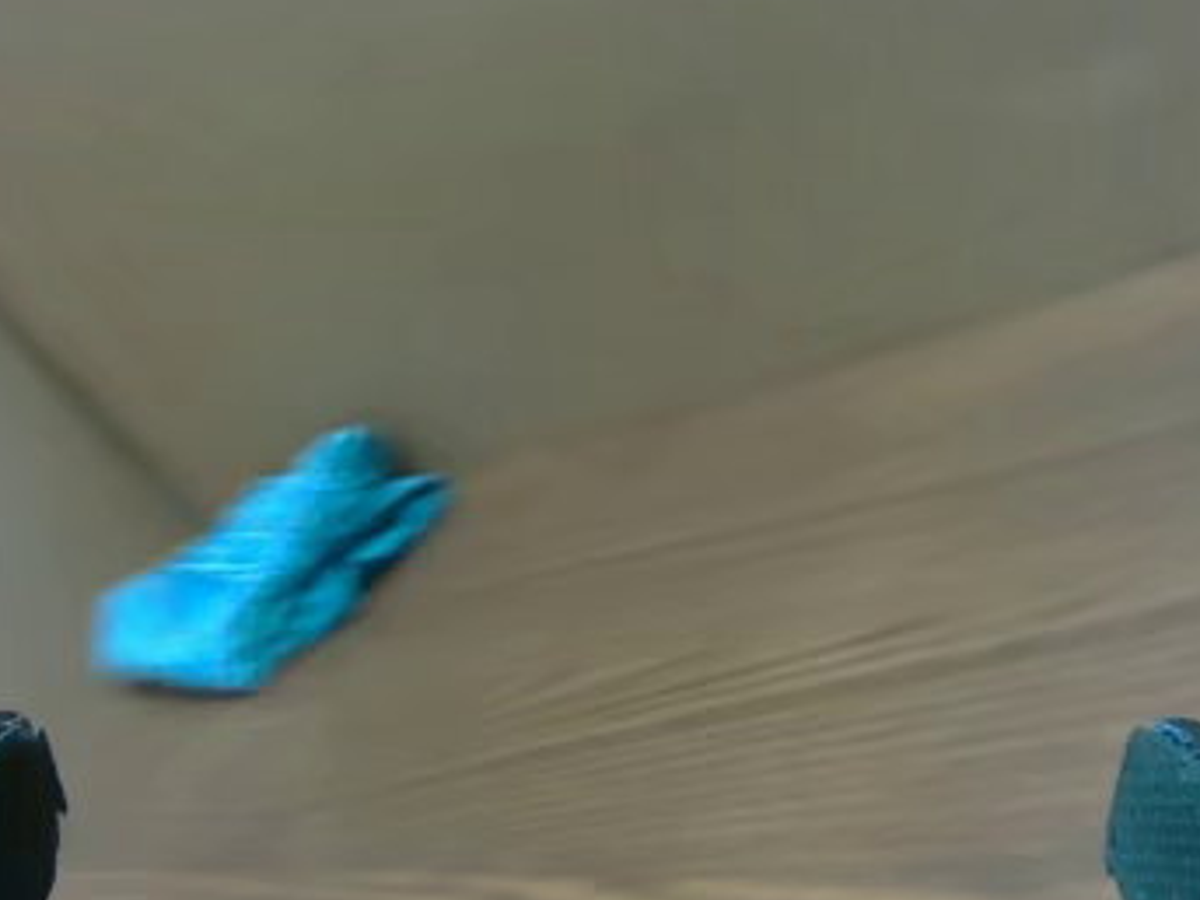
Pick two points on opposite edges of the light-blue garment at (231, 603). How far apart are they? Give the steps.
Real size ≈ 25.1 cm
Endpoints: (129, 679), (406, 476)
Size in pixels = sqrt((406 - 129)^2 + (679 - 476)^2) = 343 px
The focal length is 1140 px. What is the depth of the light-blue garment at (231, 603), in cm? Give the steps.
Depth = focal length * real size / size in pixels = 1140 * 25.1 / 343 = 83.4 cm
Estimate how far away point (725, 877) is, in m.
0.382
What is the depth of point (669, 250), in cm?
70.4
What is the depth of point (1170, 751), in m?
0.087
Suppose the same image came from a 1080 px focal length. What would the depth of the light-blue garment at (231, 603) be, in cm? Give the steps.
Depth = focal length * real size / size in pixels = 1080 * 25.1 / 343 = 79.0 cm
